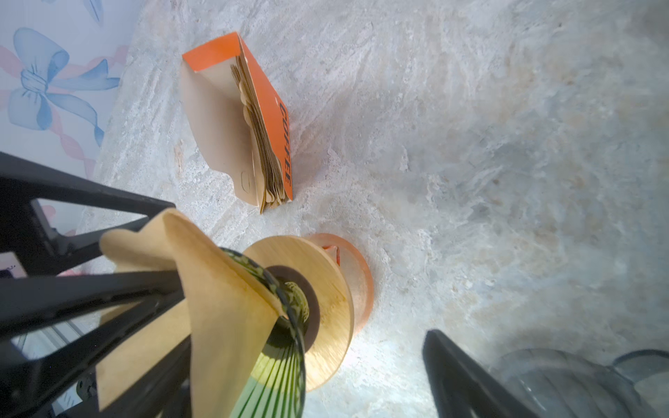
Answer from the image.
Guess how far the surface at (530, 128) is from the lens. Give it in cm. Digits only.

20.6

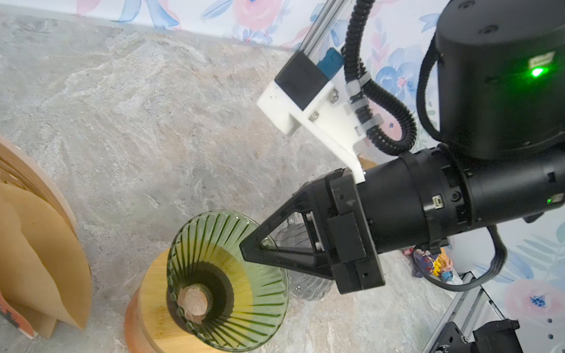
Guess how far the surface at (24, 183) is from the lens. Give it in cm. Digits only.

21.7

